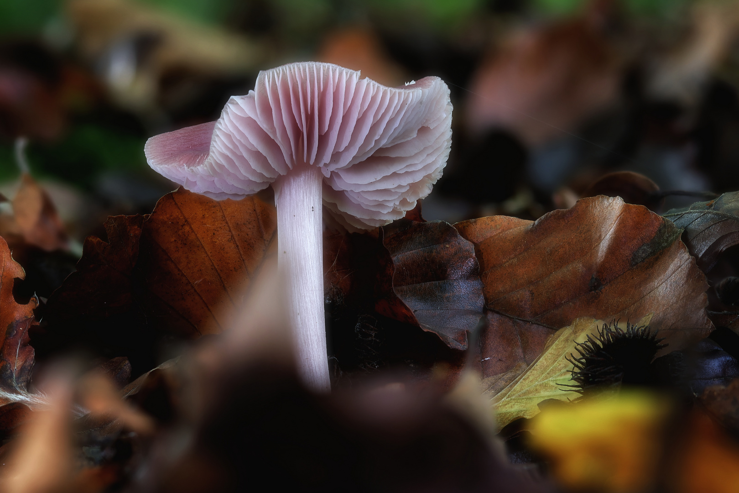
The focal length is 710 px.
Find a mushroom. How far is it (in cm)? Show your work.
Pixel: (315, 168)
Endpoints: (213, 197), (437, 77)
Apparent size = √((437 - 213)² + (197 - 77)²) = 254 px
True size ≈ 4.3 cm
Distance = focal length · true size / apparent size = 710 · 4.3 / 254 = 12.0 cm
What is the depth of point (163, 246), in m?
0.130
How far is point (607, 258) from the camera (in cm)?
12.9
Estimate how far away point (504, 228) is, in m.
0.138
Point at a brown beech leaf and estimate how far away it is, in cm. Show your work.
Pixel: (584, 275)
Endpoints: (482, 278), (701, 273)
Apparent size = √((701 - 482)² + (278 - 273)²) = 219 px
True size ≈ 4.0 cm
Distance = focal length · true size / apparent size = 710 · 4.0 / 219 = 13.0 cm
